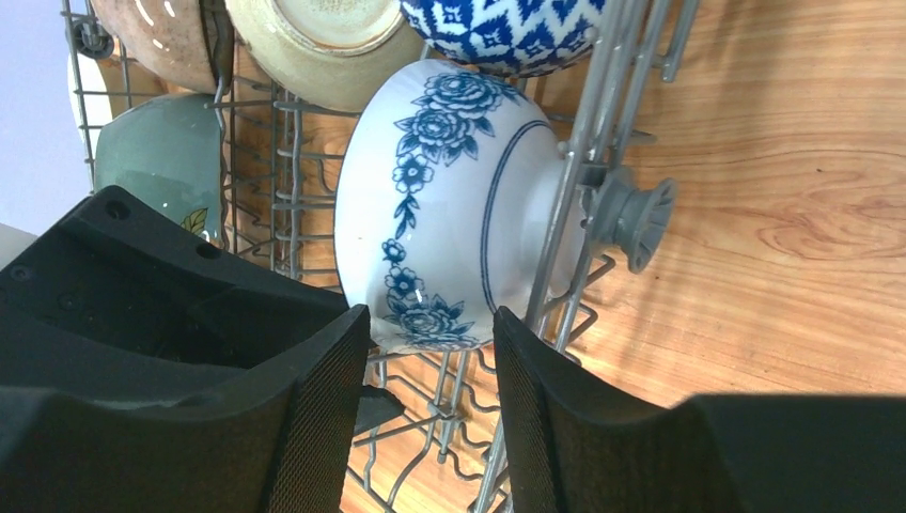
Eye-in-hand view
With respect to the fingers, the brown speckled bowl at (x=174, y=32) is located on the left.
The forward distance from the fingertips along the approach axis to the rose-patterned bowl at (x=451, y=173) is 2.4 cm.
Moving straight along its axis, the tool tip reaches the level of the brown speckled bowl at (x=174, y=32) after 19.4 cm.
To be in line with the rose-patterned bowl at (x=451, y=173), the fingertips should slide 0.7 cm right.
